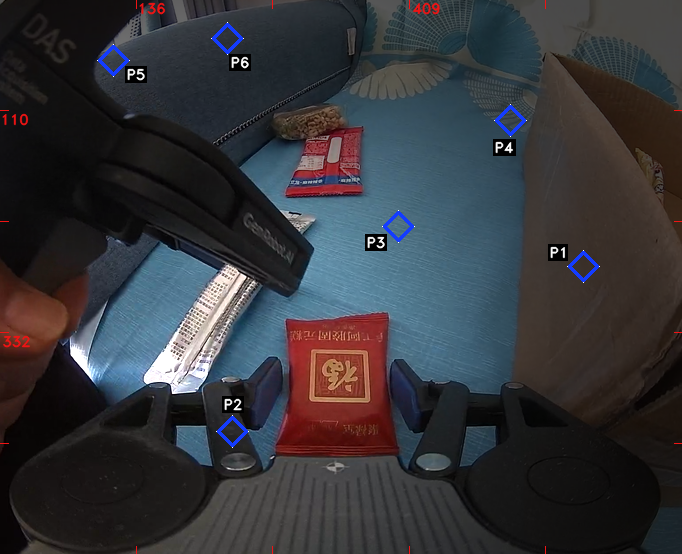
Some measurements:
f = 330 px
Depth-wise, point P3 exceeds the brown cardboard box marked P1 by 15.1 cm.
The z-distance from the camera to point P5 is 18.9 cm.
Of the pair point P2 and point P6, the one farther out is point P6.
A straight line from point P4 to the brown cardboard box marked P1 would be 39.5 cm long.
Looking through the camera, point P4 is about 39.1 cm away.
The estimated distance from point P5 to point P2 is 30.9 cm.
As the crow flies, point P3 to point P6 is 27.3 cm.
